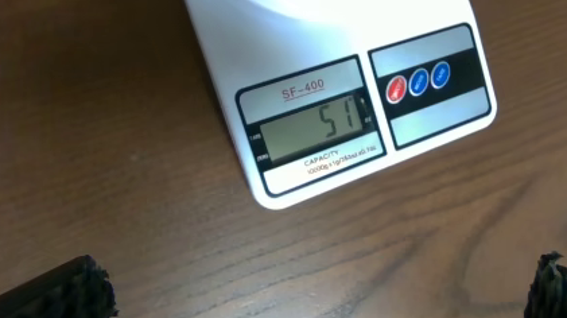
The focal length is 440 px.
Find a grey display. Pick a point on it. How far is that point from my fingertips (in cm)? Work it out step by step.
Where the fingertips would meet: at (318, 290), depth ≈ 9.5 cm
Grey display: at (323, 123), depth ≈ 22.2 cm
Forward = object depth - fingertip depth = 22.2 - 9.5 = 12.7 cm
Right of the fingertips ≈ 0.1 cm
Down from the fingertips ≈ -4.0 cm
Distance = √(forward² + right² + down²) = √(12.7² + 0.1² + (-4.0)²) = 13.3 cm
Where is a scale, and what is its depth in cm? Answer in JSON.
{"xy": [344, 51], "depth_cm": 22.5}
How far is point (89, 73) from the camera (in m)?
0.210
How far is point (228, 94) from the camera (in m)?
0.207
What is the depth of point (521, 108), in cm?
28.1
